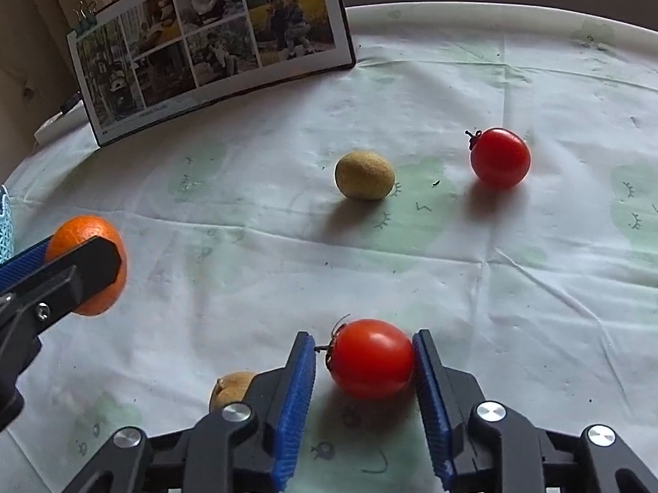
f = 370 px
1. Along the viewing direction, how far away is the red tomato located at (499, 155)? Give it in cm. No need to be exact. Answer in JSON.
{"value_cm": 16}
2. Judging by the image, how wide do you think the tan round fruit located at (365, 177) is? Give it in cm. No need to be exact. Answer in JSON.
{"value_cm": 3}
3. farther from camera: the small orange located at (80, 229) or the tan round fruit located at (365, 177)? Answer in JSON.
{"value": "tan round fruit"}
